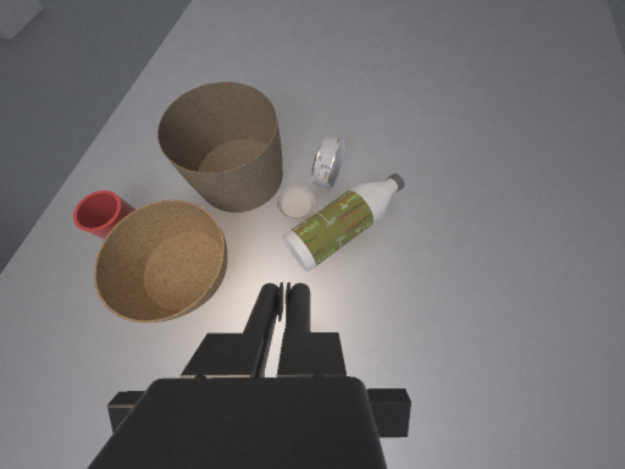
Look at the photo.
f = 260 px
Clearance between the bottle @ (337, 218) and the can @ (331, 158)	1 inch
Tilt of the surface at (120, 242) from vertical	11°
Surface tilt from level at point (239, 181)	89°
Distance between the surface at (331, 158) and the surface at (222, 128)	9 inches
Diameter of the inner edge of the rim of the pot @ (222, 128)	7 inches
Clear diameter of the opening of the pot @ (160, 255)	7 inches
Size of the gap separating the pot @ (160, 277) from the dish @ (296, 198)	4 inches
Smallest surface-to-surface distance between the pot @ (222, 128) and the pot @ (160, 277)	1 inch
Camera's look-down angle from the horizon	68°
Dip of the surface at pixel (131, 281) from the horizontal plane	69°
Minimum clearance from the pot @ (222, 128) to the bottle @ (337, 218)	3 inches
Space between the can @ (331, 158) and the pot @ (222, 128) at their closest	2 inches
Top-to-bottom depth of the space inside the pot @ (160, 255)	3 inches
